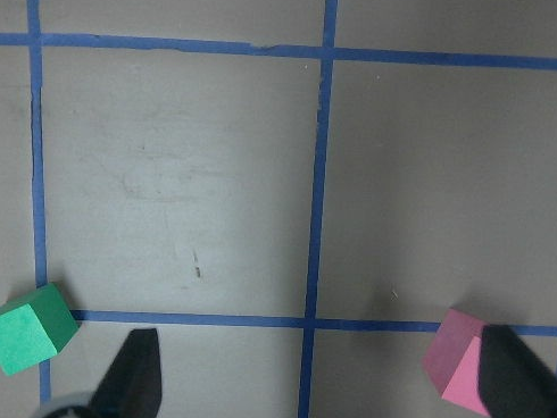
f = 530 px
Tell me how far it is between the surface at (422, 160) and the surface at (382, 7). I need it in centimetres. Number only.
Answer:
13.1
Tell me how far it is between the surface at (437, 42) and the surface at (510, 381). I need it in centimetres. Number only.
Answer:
36.9
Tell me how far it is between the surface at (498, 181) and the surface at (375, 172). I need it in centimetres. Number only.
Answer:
10.8
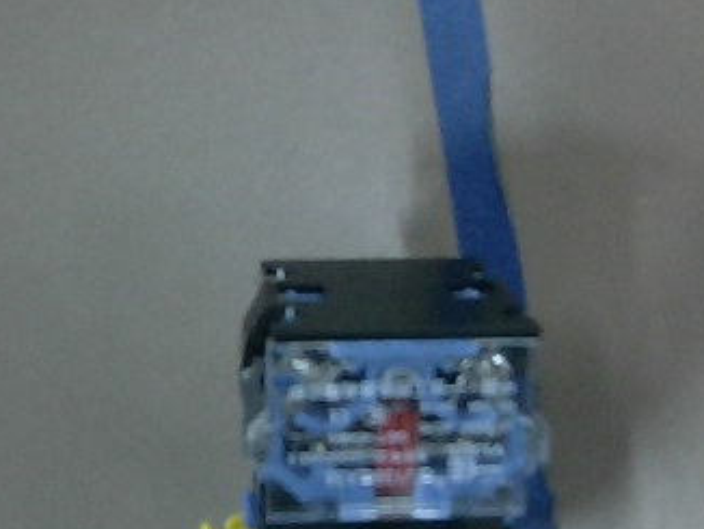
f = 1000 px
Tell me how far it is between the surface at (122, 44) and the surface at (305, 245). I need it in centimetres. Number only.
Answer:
5.3
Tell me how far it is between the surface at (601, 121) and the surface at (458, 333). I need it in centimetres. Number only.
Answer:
5.8
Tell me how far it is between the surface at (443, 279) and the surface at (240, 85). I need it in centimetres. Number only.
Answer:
6.4
